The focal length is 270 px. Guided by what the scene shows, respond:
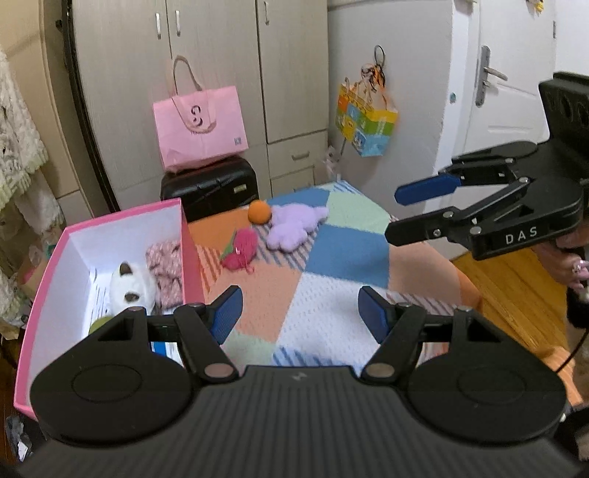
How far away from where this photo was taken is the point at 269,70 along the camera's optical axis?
99.4 cm

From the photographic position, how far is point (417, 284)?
36.4 cm

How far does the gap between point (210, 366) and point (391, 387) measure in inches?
1.80

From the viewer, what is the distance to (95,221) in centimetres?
32.1

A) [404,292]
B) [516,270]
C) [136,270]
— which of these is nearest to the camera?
[136,270]

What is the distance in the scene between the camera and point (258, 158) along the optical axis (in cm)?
120.0

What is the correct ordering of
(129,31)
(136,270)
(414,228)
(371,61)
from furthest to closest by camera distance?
(371,61) > (129,31) > (136,270) > (414,228)

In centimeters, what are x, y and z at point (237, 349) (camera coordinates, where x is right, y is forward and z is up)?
(-7.1, 29.4, -14.3)

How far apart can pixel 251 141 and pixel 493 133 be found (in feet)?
3.326

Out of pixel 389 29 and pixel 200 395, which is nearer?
pixel 200 395

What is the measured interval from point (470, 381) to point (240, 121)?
99.9 cm

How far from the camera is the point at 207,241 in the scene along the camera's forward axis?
0.449 metres

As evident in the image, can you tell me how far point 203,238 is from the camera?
45.6 cm

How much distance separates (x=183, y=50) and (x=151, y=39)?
13.4cm

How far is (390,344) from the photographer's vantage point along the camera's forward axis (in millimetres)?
74

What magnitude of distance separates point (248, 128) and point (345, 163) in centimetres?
50.5

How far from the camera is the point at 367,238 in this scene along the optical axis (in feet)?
1.462

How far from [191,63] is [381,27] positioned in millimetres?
712

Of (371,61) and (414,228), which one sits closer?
(414,228)

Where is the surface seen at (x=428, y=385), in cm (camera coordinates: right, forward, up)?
(3.1, 5.2, -3.8)

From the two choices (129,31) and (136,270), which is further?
(129,31)

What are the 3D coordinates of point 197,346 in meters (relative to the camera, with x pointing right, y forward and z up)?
(-0.029, 0.071, -0.035)

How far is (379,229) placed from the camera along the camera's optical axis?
1.526ft
